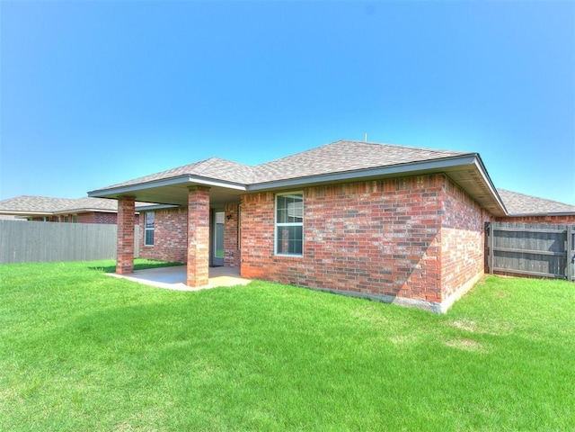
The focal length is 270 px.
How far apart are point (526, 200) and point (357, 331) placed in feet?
54.7

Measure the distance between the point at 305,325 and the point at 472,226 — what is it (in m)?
6.80

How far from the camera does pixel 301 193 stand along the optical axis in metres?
7.38

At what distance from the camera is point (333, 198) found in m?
6.72

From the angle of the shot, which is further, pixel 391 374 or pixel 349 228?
pixel 349 228

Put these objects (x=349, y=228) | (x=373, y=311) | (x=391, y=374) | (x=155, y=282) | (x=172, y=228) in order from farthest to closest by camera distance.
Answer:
(x=172, y=228)
(x=155, y=282)
(x=349, y=228)
(x=373, y=311)
(x=391, y=374)

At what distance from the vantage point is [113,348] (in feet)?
12.0

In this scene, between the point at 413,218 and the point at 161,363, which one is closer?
the point at 161,363

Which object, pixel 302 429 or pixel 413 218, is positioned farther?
pixel 413 218

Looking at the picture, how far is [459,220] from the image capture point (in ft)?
22.1

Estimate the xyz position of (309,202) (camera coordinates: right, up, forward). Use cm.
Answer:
(57, 34, 712)

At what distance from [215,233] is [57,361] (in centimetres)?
990

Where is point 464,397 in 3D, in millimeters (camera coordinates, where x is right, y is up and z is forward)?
(1668, -1711, 2592)

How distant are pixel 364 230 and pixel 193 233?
4243 mm

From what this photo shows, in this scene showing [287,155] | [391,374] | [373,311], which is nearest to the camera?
[391,374]

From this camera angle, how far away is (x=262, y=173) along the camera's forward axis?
8.51 m

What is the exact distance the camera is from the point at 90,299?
6.05m

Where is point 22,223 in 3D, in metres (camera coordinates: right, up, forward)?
(-13.02, -0.38, 13.49)

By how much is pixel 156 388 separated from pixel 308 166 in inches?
238

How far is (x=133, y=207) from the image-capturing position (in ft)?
32.4

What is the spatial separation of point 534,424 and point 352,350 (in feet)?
5.87

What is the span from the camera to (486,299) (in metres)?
6.71

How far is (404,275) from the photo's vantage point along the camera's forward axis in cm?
568
